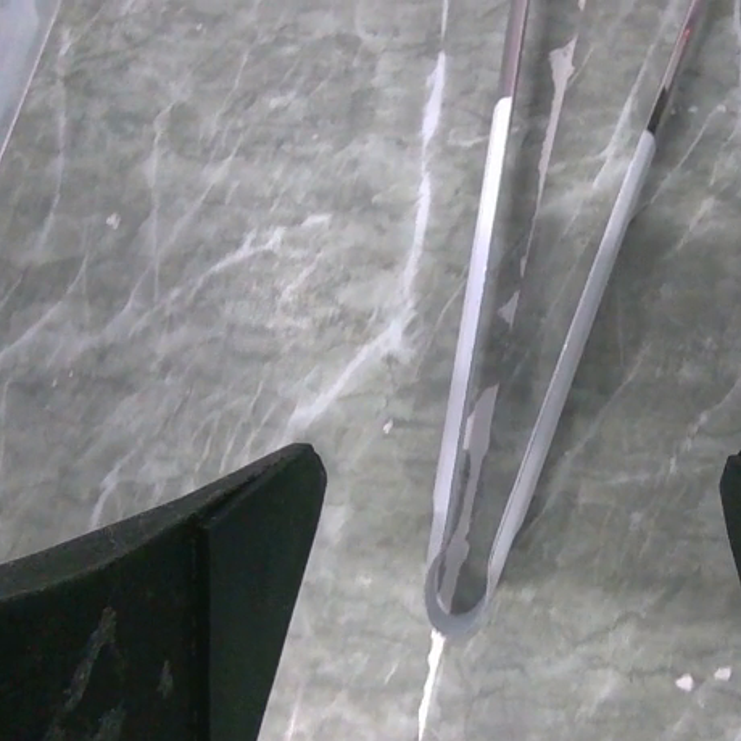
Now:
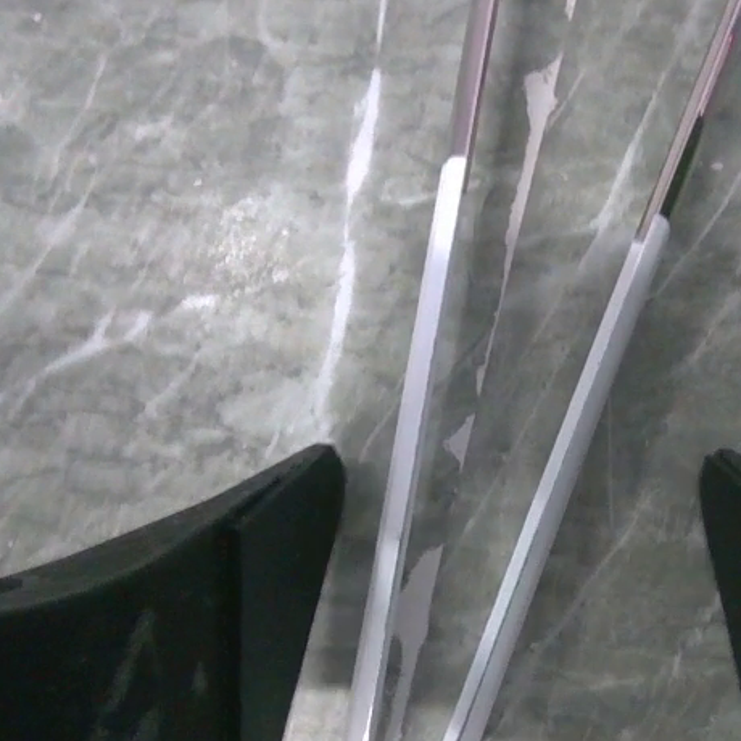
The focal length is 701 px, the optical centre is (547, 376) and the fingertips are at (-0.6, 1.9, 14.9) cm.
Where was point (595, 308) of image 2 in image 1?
[605, 213]
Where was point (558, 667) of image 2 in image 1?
[584, 468]
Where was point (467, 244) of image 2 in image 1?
[512, 171]
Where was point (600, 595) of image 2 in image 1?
[614, 416]
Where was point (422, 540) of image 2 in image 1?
[483, 381]
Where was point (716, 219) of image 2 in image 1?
[693, 147]
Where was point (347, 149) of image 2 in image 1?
[422, 108]
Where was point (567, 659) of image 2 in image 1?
[591, 463]
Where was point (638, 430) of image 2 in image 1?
[640, 298]
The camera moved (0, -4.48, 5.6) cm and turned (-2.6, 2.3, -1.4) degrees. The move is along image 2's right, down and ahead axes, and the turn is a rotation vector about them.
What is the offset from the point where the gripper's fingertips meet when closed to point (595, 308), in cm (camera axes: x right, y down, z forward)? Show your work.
Match in image 1: (605, 213)
Lens distortion: small
Without the rotation = (605, 213) rotated by (2.6, -2.3, 1.4) degrees = (582, 181)
Disparity in y = 181 - 308 = -127 px
Pixels from centre = 181 - 376 = -195 px
Depth = (focal length * move down - pixels from centre * move ahead) / disparity = (701 * (-4.48) - (-195) * 5.6) / (-127) = (-3140.48 - (-1092)) / (-127) = -2048.48 / (-127) = 16.1 cm
Right of the camera = (x - centre x) * depth / focal length = (595 - 547) * 16.1 / 701 = 1.1 cm
Down from the camera = (y - centre y) * depth / focal length = (308 - 376) * 16.1 / 701 = -1.6 cm
Offset = (right, down, depth) - fingertips = (1.1, -1.6, 16.1) - (-0.6, 1.9, 14.9) = (1.7, -3.5, 1.2) cm
Would closing now pinch that exact spot? no
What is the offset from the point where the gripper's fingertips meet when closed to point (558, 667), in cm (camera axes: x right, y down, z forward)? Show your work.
Match in image 1: (584, 468)
Lens distortion: small
Without the rotation = (584, 468) rotated by (2.6, -2.3, 1.4) degrees = (554, 436)
Disparity in y = 436 - 667 = -231 px
Pixels from centre = 436 - 376 = 60 px
Depth = (focal length * move down - pixels from centre * move ahead) / disparity = (701 * (-4.48) - 60 * 5.6) / (-231) = (-3140.48 - 336) / (-231) = -3476.48 / (-231) = 15.0 cm
Right of the camera = (x - centre x) * depth / focal length = (558 - 547) * 15.0 / 701 = 0.2 cm
Down from the camera = (y - centre y) * depth / focal length = (667 - 376) * 15.0 / 701 = 6.2 cm
Offset = (right, down, depth) - fingertips = (0.2, 6.2, 15.0) - (-0.6, 1.9, 14.9) = (0.8, 4.3, 0.1) cm
Would closing now pinch that exact spot? no
